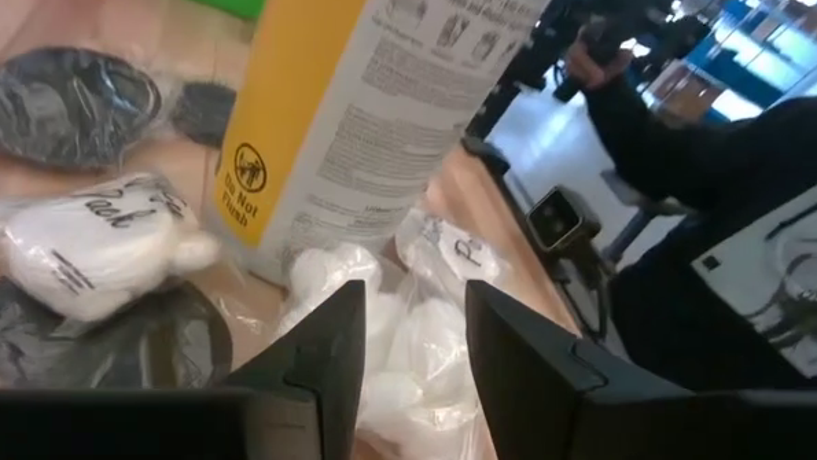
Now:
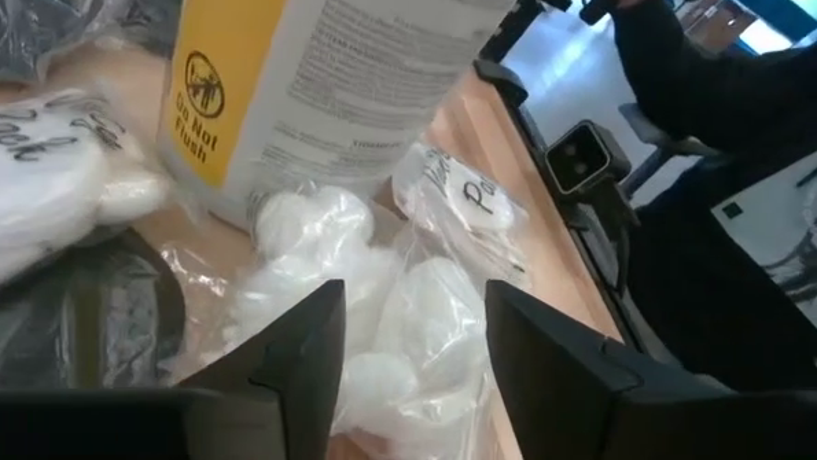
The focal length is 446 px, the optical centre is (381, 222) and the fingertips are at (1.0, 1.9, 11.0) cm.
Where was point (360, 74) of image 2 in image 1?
[371, 158]
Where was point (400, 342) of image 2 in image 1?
[407, 363]
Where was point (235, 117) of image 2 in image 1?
[274, 191]
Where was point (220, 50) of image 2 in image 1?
[264, 142]
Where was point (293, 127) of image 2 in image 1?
[319, 197]
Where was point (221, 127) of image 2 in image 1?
[262, 199]
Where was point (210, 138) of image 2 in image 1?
[252, 207]
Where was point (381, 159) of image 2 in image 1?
[387, 221]
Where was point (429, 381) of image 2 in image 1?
[432, 394]
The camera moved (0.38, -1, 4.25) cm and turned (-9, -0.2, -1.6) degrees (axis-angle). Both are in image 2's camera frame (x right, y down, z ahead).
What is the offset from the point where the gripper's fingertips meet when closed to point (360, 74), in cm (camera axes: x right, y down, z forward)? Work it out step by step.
Match in image 1: (371, 158)
Lens distortion: small
With the camera's turn undone = (371, 158) rotated by (9, 0.2, 1.6) degrees = (375, 84)
Shift in x = 375 - 360 = 15 px
Pixels from centre = 375 - 381 = -6 px
Depth = (focal length · move right - pixels from centre · move ahead) / shift = (446 · 0.38 - (-6) · 4.25) / 15 = (169.48 - (-25.5)) / 15 = 194.98 / 15 = 13.0 cm
Right of the camera = (x - centre x) · depth / focal length = (360 - 381) · 13.0 / 446 = -0.6 cm
Down from the camera = (y - centre y) · depth / focal length = (74 - 222) · 13.0 / 446 = -4.3 cm
Offset = (right, down, depth) - fingertips = (-0.6, -4.3, 13.0) - (1.0, 1.9, 11.0) = (-1.6, -6.2, 2.0) cm
Between the fingers? no
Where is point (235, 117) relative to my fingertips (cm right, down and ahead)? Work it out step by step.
Match in image 1: (274, 191)
Lens distortion: small
With the camera's turn undone = (274, 191) rotated by (9, 0.2, 1.6) degrees = (275, 116)
Shift in x = 275 - 235 = 40 px
Pixels from centre = 275 - 381 = -106 px
Depth = (focal length · move right - pixels from centre · move ahead) / shift = (446 · 0.38 - (-106) · 4.25) / 40 = (169.48 - (-450.5)) / 40 = 619.98 / 40 = 15.5 cm
Right of the camera = (x - centre x) · depth / focal length = (235 - 381) · 15.5 / 446 = -5.1 cm
Down from the camera = (y - centre y) · depth / focal length = (117 - 222) · 15.5 / 446 = -3.6 cm
Offset = (right, down, depth) - fingertips = (-5.1, -3.6, 15.5) - (1.0, 1.9, 11.0) = (-6.1, -5.5, 4.5) cm
Between the fingers? no
